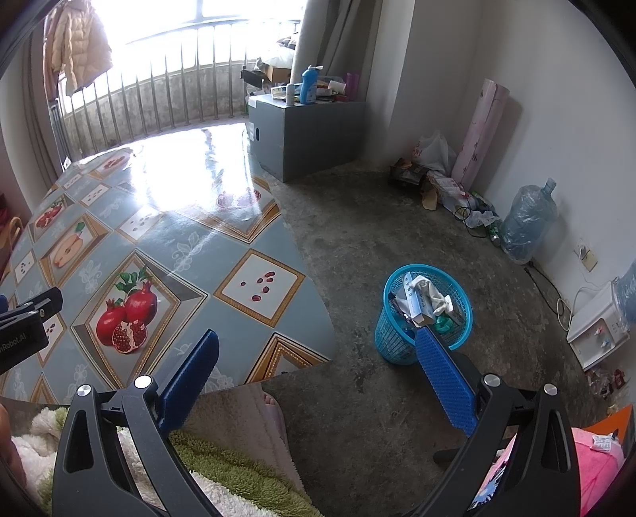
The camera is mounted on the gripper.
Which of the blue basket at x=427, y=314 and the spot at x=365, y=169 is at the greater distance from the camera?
spot at x=365, y=169
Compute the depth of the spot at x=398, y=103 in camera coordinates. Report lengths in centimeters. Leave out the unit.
107
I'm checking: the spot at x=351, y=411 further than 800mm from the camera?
no
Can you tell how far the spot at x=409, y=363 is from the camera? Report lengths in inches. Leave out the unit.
24
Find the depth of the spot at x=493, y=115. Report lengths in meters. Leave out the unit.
0.89
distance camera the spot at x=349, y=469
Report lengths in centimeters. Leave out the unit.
45
